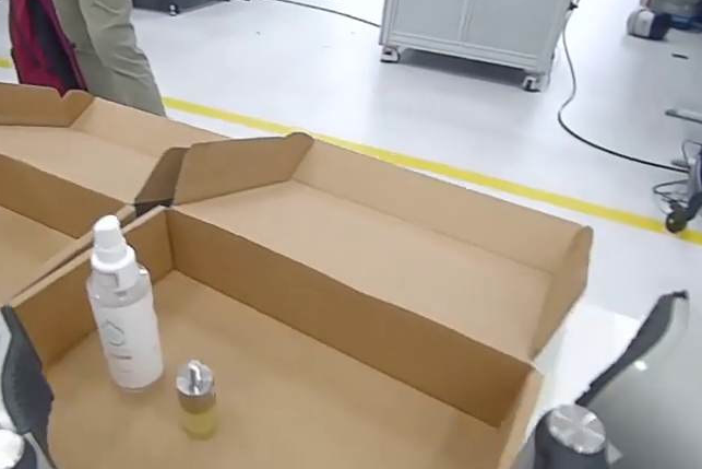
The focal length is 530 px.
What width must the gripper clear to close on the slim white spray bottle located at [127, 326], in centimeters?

3.8 cm

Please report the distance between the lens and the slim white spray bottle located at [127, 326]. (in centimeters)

34.2 cm

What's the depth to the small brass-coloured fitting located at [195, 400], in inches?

13.3 in

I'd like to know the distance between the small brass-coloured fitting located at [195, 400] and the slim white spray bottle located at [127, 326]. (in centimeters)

6.6 cm

